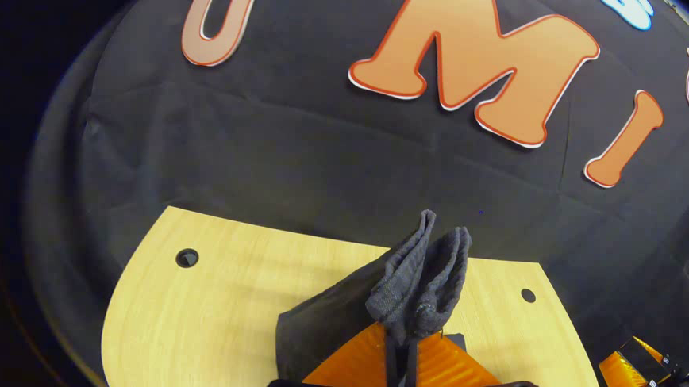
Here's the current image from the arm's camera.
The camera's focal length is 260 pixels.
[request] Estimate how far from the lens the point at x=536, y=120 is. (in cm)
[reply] ~34.2 cm.
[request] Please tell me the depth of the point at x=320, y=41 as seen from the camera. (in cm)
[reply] ~32.8 cm.
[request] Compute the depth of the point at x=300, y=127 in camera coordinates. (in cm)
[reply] ~43.0 cm.
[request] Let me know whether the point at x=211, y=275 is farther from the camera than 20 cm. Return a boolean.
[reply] True
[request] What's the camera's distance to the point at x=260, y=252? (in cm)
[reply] ~54.2 cm.
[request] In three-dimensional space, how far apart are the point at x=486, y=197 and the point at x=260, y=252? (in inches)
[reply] ~20.4 in.
